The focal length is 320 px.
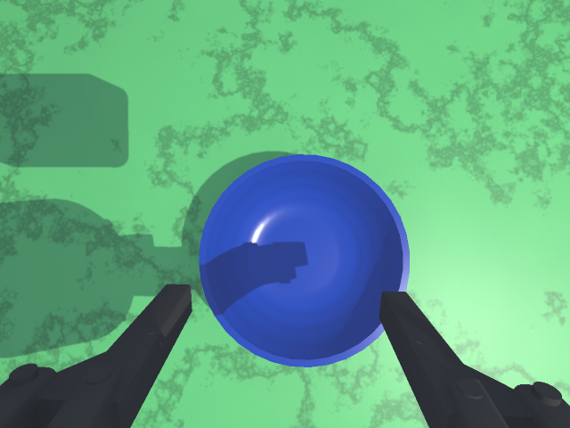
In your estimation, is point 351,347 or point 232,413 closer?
point 351,347

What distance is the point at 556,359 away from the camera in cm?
15.9

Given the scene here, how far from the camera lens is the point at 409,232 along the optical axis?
6.57 inches

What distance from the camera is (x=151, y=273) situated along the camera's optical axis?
16.8 centimetres

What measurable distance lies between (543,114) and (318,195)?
128 millimetres

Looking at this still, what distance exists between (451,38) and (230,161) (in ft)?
0.454

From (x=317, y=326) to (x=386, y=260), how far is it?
45mm

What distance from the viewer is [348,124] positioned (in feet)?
0.568

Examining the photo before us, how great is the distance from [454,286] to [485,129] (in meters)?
0.084

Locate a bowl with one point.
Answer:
[303, 259]

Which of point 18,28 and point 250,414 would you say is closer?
point 250,414

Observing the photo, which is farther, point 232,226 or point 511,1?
point 511,1

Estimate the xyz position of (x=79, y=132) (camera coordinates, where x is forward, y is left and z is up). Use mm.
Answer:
(177, 113, 45)

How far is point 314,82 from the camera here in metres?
0.176

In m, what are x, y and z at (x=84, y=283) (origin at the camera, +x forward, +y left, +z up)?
(0.169, 0.105, -0.037)

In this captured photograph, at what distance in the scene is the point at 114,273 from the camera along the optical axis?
0.169 m

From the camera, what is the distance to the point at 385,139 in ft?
0.564

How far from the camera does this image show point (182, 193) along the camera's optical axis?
0.564 feet
